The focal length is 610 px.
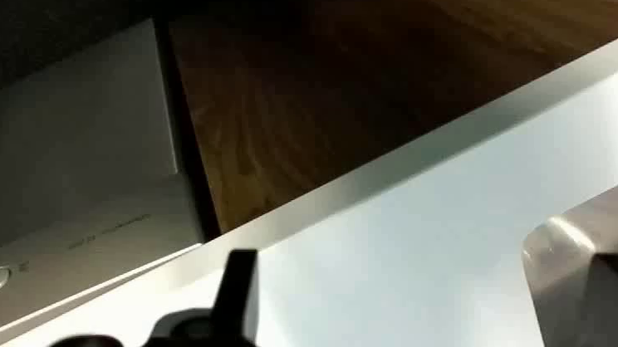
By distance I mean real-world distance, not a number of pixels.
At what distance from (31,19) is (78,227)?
750 mm

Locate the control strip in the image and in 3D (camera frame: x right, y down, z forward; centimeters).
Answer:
(102, 241), at (-14.6, 4.8, 43.0)

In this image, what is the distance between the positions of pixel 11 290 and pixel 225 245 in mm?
159

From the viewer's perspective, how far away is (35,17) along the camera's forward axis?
3.492ft

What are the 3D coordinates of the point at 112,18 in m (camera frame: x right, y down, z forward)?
(-0.348, -0.273, 1.096)

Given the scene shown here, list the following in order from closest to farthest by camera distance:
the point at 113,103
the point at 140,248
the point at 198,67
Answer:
the point at 140,248, the point at 113,103, the point at 198,67

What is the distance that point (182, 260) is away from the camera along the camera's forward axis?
389mm

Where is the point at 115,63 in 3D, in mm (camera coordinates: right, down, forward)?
(-273, -154, 867)

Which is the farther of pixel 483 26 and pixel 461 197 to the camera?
pixel 483 26

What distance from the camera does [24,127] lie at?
77.5 cm

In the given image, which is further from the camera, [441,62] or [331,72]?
[331,72]

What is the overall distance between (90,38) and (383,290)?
35.26 inches

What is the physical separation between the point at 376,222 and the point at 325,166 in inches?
3.41

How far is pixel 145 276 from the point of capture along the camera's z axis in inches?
15.36

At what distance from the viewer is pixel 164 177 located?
486mm

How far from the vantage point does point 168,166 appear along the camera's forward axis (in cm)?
49.9

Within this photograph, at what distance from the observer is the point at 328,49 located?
0.645 metres

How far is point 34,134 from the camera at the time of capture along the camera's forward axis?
731 millimetres
